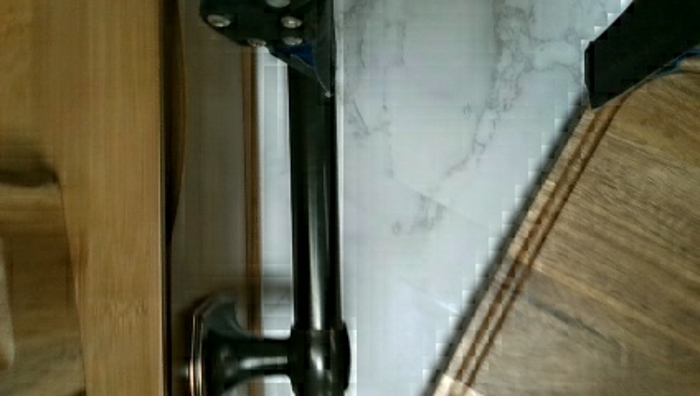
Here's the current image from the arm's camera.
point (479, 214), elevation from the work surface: 0 inches.
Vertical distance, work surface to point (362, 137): 0 inches.
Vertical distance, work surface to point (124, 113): 5 inches.
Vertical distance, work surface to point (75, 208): 5 inches.
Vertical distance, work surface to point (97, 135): 5 inches.
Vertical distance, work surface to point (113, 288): 5 inches.
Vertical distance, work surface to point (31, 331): 6 inches.
